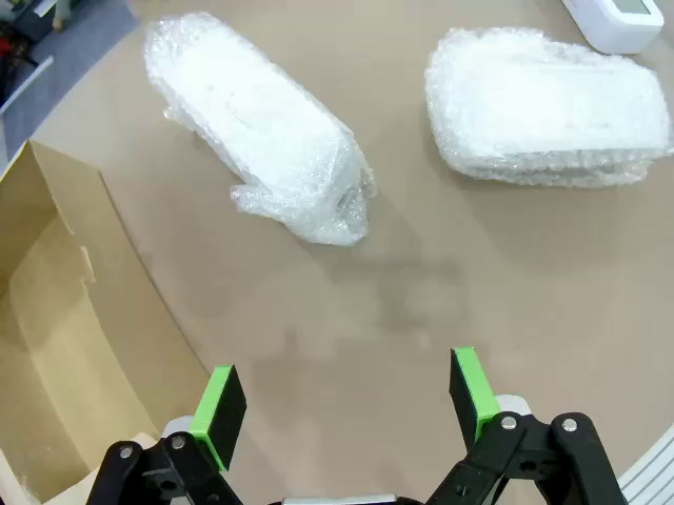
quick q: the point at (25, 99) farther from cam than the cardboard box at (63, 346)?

Yes

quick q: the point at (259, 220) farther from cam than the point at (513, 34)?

Yes

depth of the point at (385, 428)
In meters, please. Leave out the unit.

0.238

